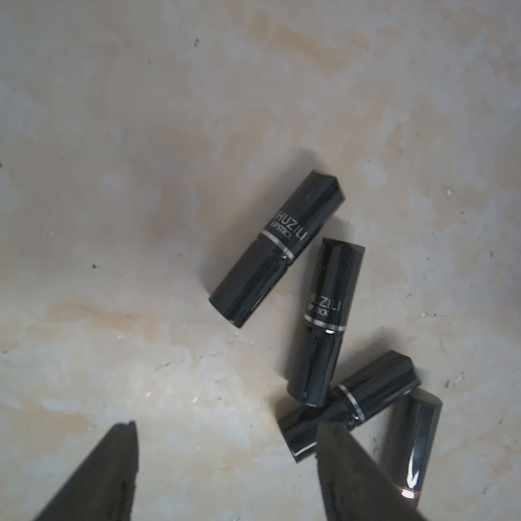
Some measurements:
[request] With a reach of 0.04 metres from the fingertips, would the gripper be unable to touch the black lipstick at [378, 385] without moving the arm? Yes or no?
[reply] yes
[request] To get to the black lipstick, what vertical direction in the photo does the black tube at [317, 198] need to move in?
[reply] down
[request] Which horizontal direction in the frame should the gripper slide to line up with the black tube?
[reply] right
